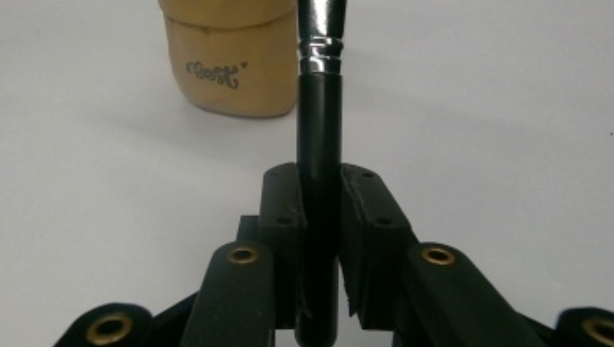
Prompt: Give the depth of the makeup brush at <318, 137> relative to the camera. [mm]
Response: 84

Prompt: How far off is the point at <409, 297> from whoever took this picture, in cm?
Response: 6.6

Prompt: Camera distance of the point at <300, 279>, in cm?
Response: 8.0

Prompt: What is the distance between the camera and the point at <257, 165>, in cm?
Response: 19.9

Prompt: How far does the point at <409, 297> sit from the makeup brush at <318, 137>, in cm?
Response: 3.7

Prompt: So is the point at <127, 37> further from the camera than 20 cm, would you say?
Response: yes

